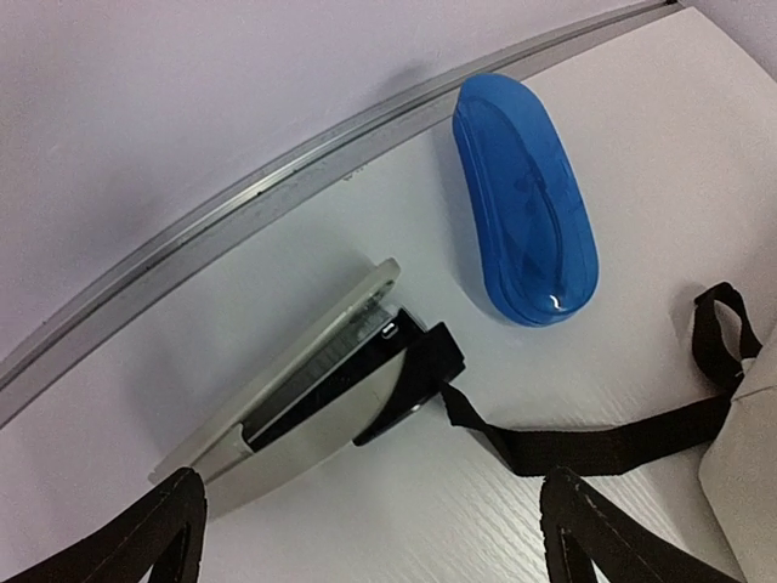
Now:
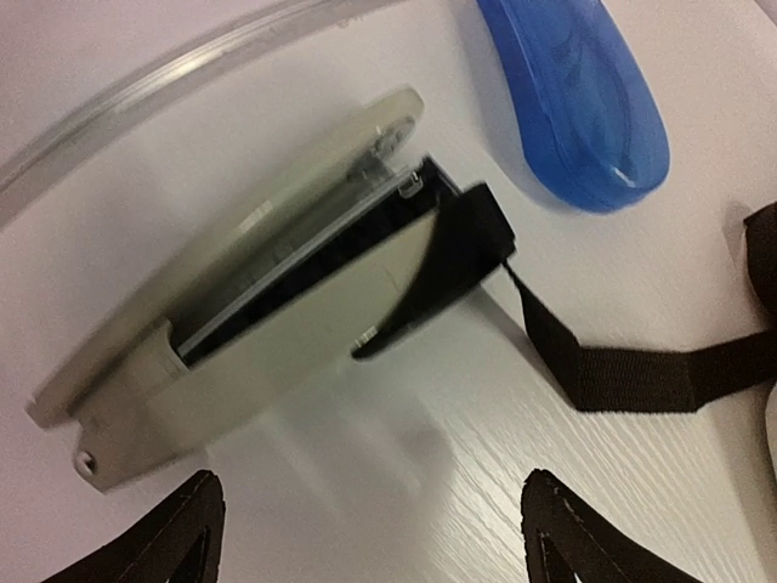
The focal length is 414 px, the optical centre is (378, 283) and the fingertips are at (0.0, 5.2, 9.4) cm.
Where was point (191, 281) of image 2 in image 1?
[254, 400]
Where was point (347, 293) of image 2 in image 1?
[348, 405]
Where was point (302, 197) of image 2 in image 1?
[321, 343]
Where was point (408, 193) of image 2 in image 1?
[388, 336]
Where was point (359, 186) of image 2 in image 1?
[358, 324]
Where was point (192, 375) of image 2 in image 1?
[255, 455]
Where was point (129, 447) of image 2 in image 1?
[217, 497]
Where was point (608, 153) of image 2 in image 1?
[542, 284]
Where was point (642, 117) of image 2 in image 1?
[578, 244]
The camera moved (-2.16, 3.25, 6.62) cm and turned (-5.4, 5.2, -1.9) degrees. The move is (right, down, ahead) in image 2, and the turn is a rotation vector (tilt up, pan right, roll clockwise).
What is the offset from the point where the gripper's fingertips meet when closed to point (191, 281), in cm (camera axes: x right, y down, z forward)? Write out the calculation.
In image 1: (254, 400)
Lens distortion: too large to triangulate
Depth ≈ 9.9 cm
Right of the camera ≈ -4.8 cm
Down from the camera ≈ -0.1 cm
From the fingertips = (right, down, depth) − fingertips = (-4.8, -0.1, 9.9) − (0.0, 5.2, 9.4) = (-4.8, -5.3, 0.5) cm
Would closing now pinch that exact spot? no
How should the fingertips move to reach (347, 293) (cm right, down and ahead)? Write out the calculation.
In image 1: (348, 405)
Lens distortion: too large to triangulate
Depth ≈ 10.7 cm
Right of the camera = (x − centre x) × depth / focal length = (347 − 378) × 10.7 / 414 = -0.8 cm
Down from the camera = (y − centre y) × depth / focal length = (293 − 283) × 10.7 / 414 = 0.3 cm
From the fingertips = (right, down, depth) − fingertips = (-0.8, 0.3, 10.7) − (0.0, 5.2, 9.4) = (-0.8, -4.9, 1.3) cm
Would closing now pinch that exact spot? no
